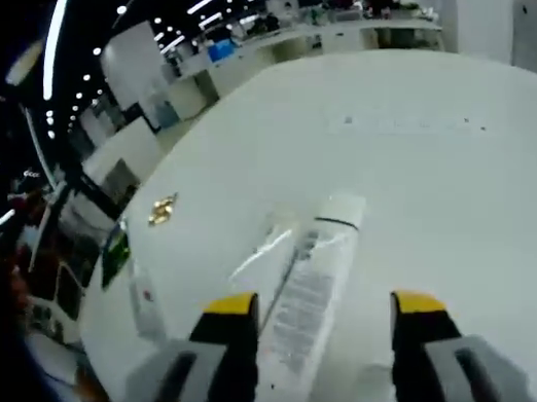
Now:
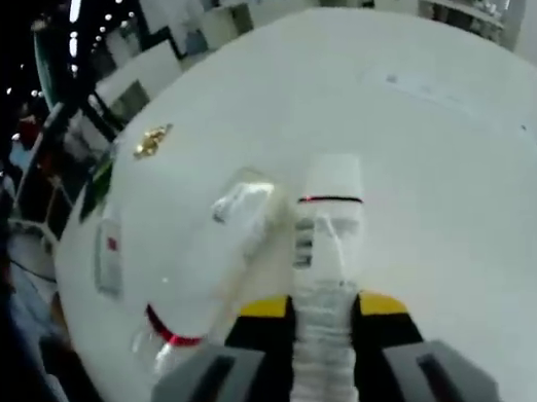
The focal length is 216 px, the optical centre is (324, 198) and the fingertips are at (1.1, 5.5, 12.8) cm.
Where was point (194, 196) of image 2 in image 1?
[219, 246]
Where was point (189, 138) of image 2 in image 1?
[197, 201]
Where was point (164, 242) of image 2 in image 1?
[199, 286]
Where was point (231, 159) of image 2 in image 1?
[243, 212]
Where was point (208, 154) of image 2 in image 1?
[220, 212]
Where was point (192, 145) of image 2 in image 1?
[204, 207]
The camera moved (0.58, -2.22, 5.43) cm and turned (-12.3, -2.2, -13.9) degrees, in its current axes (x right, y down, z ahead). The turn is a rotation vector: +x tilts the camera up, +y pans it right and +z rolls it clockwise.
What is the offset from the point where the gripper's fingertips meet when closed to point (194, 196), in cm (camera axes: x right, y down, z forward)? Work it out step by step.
Match in image 1: (219, 246)
Lens distortion: too large to triangulate
Depth by eye: about 18.0 cm
Right of the camera: about -12.4 cm
Down from the camera: about -0.2 cm
Offset = (right, down, depth) - fingertips = (-12.4, -0.2, 18.0) - (1.1, 5.5, 12.8) = (-13.5, -5.7, 5.2) cm
Would closing now pinch that exact spot? no
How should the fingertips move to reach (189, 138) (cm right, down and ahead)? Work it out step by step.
Match in image 1: (197, 201)
Lens distortion: too large to triangulate
Depth by eye: about 22.9 cm
Right of the camera: about -17.2 cm
Down from the camera: about -7.7 cm
Offset = (right, down, depth) - fingertips = (-17.2, -7.7, 22.9) - (1.1, 5.5, 12.8) = (-18.3, -13.2, 10.1) cm
Would closing now pinch that exact spot? no
